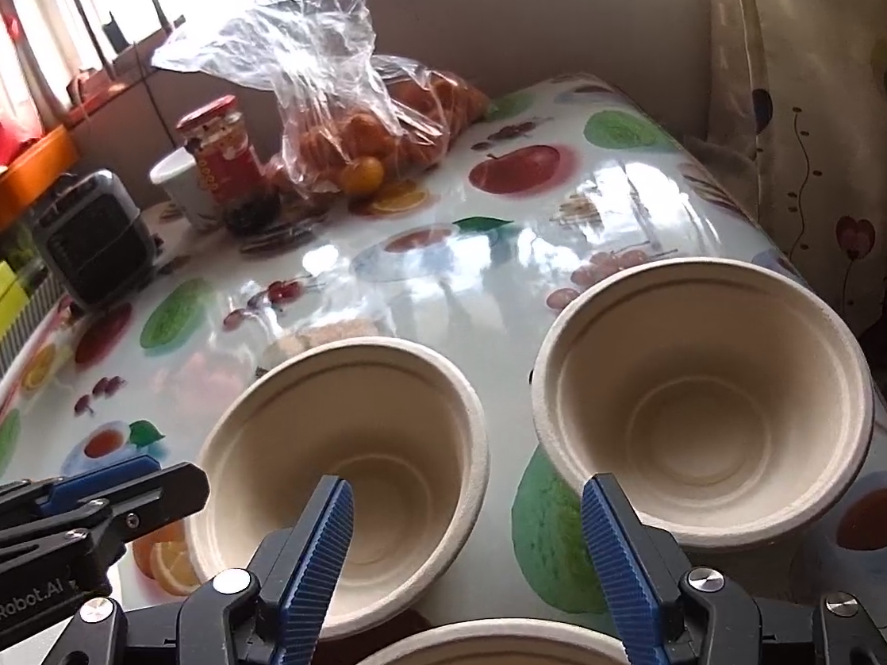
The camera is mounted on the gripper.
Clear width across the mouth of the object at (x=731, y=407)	11.8 centimetres
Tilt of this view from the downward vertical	48 degrees
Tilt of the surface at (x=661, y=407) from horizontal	10 degrees
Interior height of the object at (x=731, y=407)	5.0 centimetres
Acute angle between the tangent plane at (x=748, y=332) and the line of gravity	29 degrees
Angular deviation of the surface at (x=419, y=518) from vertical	79 degrees
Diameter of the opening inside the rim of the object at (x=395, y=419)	11.7 centimetres
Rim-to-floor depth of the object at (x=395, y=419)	4.8 centimetres
